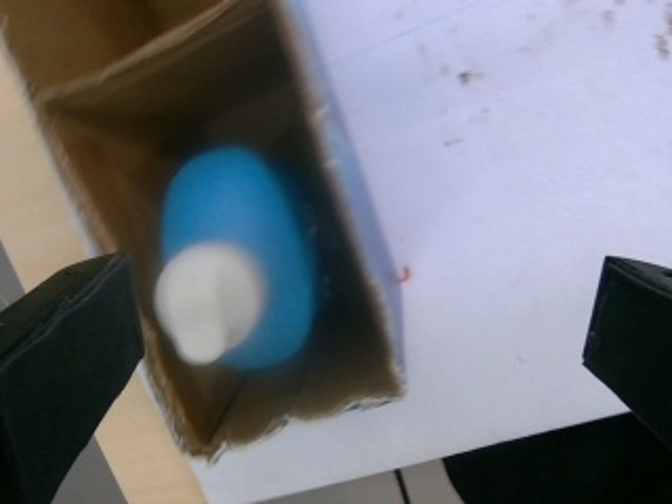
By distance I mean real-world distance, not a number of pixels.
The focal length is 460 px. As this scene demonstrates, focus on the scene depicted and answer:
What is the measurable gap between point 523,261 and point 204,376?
0.737ft

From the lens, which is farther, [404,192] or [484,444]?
[484,444]

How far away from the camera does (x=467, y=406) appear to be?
1.118 ft

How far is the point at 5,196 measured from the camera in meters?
0.36

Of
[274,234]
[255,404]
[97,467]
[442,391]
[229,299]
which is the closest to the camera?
[229,299]

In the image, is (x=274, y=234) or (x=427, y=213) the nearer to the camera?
(x=274, y=234)

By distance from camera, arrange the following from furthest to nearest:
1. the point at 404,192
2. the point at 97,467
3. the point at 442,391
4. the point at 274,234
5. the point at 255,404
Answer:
the point at 97,467, the point at 442,391, the point at 404,192, the point at 255,404, the point at 274,234

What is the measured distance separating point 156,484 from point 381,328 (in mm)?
331

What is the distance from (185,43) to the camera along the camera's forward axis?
0.513 ft

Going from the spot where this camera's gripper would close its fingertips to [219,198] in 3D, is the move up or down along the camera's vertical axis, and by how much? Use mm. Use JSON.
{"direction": "up", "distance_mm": 26}

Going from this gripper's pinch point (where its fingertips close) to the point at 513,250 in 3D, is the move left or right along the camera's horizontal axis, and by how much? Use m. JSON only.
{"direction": "right", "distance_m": 0.116}

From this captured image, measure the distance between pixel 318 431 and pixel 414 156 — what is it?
22.1 centimetres

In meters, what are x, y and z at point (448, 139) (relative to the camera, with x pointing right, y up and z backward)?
(0.074, 0.075, -0.306)

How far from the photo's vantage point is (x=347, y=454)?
35.8 cm

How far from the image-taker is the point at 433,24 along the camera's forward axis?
0.29m

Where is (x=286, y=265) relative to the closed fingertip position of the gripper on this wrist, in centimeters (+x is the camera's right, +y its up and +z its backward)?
(-2.2, 0.3, -4.5)

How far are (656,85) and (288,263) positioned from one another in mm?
272

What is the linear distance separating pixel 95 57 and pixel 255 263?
0.14 meters

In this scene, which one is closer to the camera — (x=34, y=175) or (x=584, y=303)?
(x=584, y=303)

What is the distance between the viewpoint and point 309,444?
359mm

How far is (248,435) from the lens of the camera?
0.18m

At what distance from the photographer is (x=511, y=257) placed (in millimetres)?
316

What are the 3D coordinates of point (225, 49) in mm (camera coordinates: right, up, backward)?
(-44, 81, -180)

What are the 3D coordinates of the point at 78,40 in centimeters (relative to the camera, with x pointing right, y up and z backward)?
(-11.5, 9.5, -19.8)

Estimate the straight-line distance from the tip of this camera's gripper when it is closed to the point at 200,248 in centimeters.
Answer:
5.3

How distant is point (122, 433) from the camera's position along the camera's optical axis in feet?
1.26

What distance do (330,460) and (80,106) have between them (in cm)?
30.7
